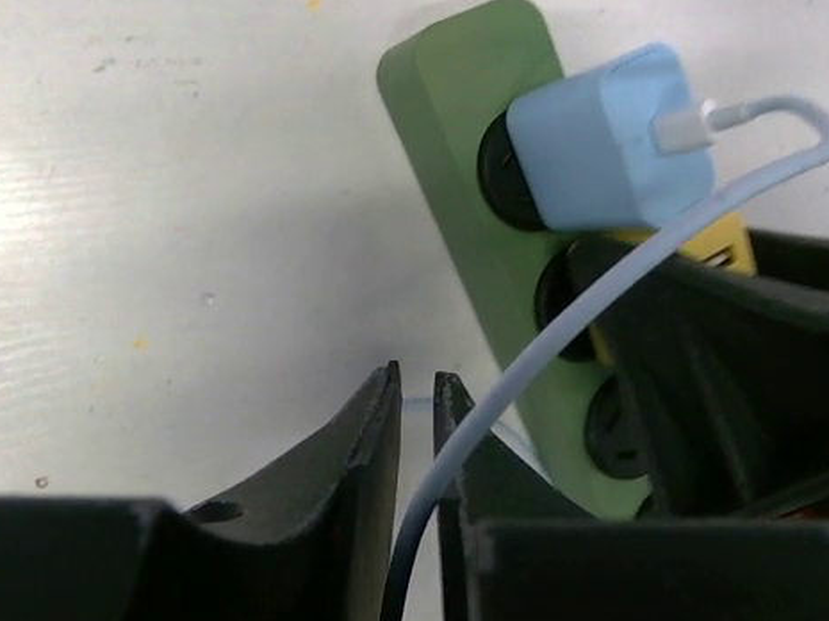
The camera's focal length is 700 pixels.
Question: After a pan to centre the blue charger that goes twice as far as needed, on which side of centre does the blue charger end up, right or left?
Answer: left

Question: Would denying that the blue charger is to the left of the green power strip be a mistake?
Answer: no

